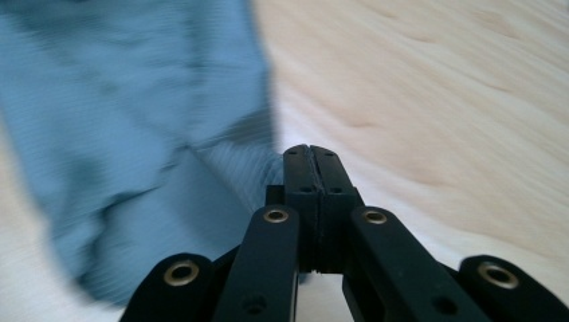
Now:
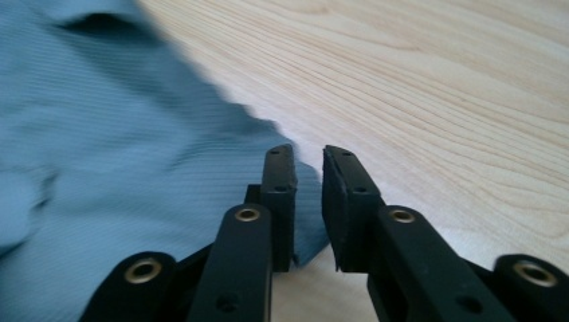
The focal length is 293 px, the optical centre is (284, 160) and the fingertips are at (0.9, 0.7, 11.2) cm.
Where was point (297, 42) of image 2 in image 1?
[405, 63]
